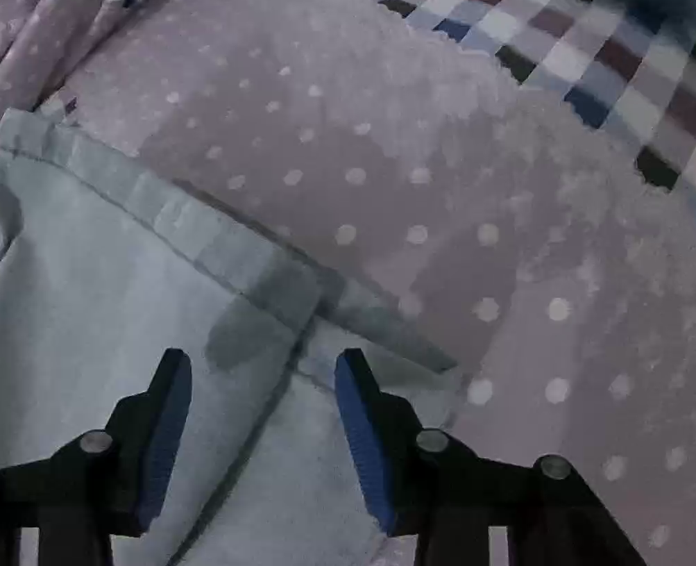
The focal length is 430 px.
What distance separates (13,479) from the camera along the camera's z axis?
59 millimetres

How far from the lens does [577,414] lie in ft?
0.537

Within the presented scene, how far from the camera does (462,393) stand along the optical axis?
0.176m

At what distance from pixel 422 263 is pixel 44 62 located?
0.362m

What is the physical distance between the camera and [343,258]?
213 mm

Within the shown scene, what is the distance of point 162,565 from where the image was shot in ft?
0.474

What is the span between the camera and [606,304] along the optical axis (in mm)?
184

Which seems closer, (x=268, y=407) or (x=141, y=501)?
(x=141, y=501)

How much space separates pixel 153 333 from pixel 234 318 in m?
0.037

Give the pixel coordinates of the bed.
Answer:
(411, 157)

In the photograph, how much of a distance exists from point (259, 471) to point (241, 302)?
7.0 cm

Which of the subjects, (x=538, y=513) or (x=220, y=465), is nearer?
(x=538, y=513)

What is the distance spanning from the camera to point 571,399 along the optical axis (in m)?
0.168

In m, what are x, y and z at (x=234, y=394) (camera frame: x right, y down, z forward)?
(-0.044, 0.045, 0.163)

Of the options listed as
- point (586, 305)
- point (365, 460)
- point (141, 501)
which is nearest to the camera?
point (141, 501)

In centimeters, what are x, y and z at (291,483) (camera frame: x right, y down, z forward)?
(-2.0, 8.0, 15.7)

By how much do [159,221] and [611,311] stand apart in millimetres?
221

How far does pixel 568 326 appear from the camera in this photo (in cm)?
18.3
